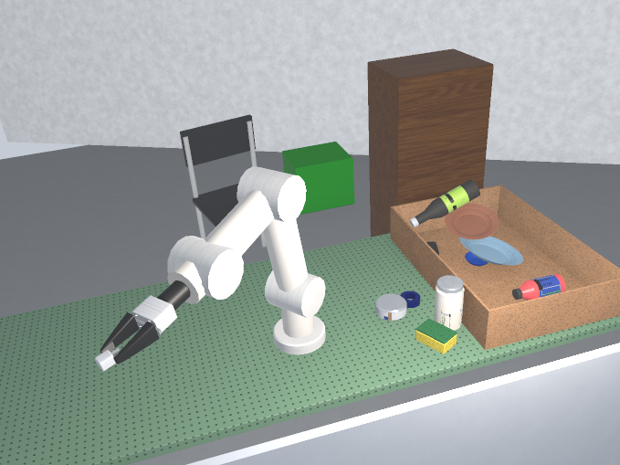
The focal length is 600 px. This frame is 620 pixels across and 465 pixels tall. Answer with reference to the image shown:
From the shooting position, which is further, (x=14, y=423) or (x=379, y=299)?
(x=379, y=299)

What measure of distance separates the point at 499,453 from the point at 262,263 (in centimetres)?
94.9

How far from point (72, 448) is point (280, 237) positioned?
65.5cm

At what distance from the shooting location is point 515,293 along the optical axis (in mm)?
1635

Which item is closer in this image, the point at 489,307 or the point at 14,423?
the point at 14,423

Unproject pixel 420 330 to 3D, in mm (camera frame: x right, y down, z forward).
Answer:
(281, 249, 1521)

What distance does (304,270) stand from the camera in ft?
4.744

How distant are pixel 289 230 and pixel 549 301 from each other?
0.670 m

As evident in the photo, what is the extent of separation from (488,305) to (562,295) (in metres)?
0.217

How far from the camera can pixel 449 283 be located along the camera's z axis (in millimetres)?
1523

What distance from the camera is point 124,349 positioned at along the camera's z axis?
3.410 ft

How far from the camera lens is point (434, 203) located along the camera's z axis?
189.1 cm

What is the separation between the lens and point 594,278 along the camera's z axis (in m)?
1.651

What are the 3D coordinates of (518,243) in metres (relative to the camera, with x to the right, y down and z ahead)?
(0.664, 0.035, 1.920)

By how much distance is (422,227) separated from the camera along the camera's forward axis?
2.014 metres

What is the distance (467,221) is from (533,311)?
48.5 cm

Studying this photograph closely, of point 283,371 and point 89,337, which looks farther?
point 89,337

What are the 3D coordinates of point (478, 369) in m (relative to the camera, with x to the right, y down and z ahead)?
(0.756, 0.614, 2.683)

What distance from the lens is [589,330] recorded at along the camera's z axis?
1.543 meters

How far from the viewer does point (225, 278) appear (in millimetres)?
1186

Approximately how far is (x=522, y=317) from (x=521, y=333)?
0.174 feet
